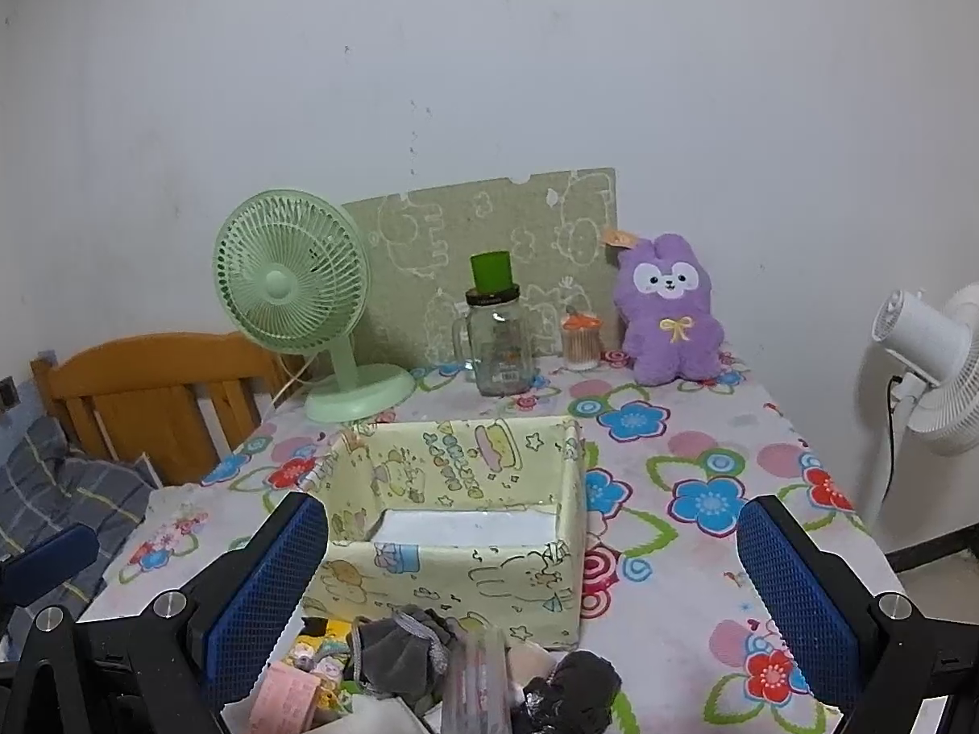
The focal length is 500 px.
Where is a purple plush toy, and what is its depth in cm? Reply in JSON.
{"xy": [662, 287], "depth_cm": 64.6}
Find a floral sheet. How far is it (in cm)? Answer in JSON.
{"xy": [716, 730], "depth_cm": 20.7}
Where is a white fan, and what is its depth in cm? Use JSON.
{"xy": [958, 337], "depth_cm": 54.4}
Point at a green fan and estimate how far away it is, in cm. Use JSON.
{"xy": [291, 265], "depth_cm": 53.3}
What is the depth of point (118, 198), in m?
0.72
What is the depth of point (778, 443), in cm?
46.9
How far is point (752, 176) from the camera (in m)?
0.68
